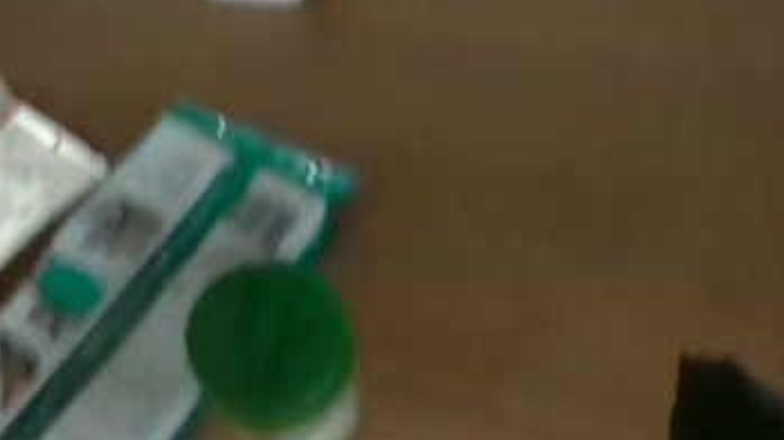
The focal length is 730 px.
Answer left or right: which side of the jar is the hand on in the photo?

Right.

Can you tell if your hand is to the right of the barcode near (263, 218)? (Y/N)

Y.

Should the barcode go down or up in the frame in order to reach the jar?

Down.

